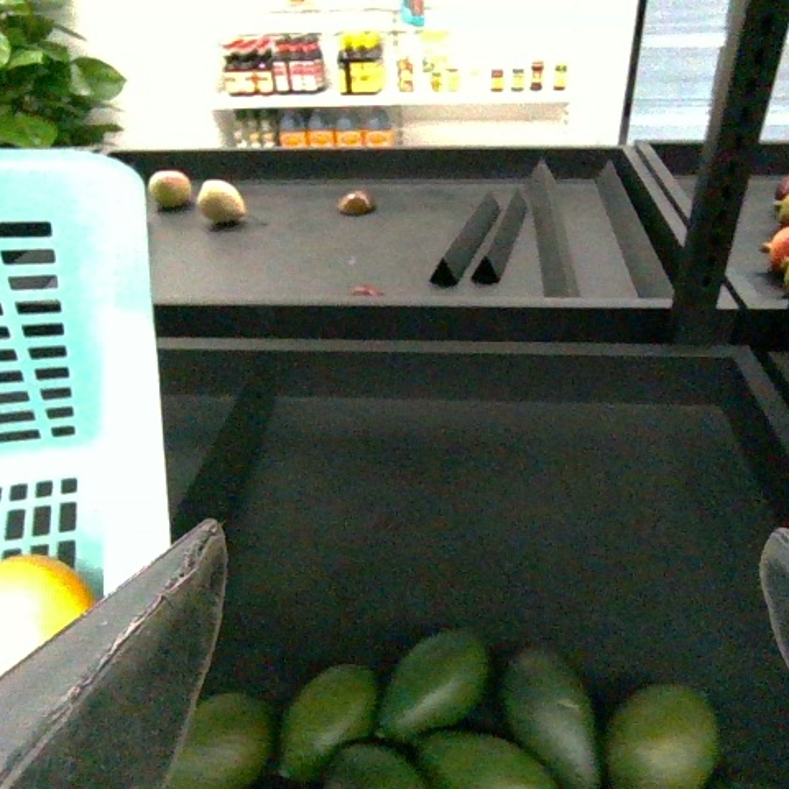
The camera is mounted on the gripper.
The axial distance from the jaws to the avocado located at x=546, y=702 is 20 cm.
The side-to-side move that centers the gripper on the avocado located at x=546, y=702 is 6 cm to the right.
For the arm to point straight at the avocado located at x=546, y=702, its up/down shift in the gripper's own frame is 32 cm down.
